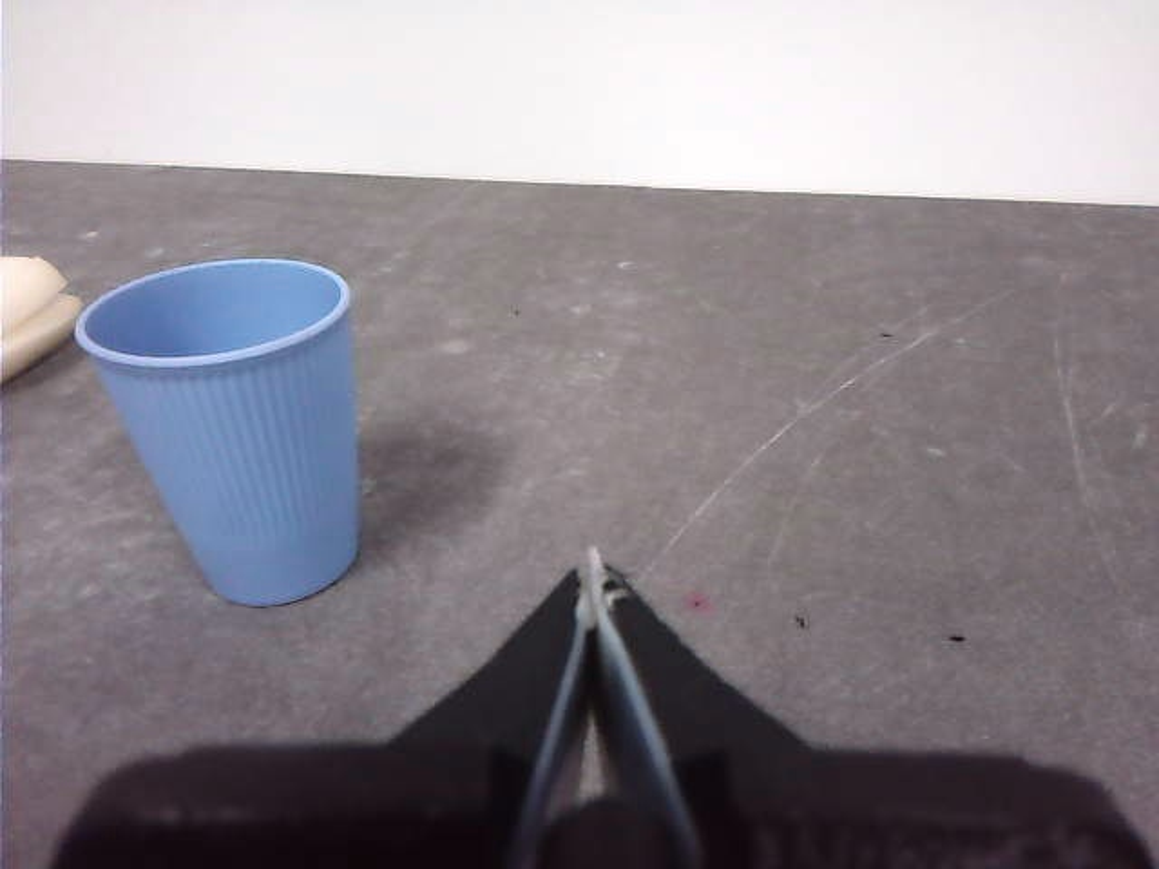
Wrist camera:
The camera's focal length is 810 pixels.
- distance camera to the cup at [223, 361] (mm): 235
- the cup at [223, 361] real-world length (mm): 121
